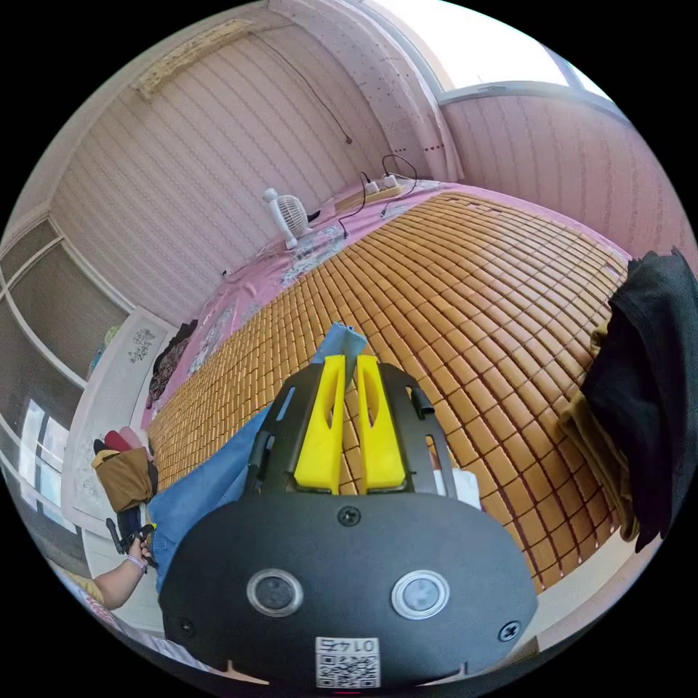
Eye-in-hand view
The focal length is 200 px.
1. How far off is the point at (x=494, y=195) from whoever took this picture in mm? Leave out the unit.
348
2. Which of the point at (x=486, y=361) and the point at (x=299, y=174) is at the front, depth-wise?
point at (x=486, y=361)
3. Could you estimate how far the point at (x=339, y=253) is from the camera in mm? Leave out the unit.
521
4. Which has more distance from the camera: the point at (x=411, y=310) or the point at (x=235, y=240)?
point at (x=235, y=240)
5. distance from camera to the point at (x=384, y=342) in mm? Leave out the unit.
283
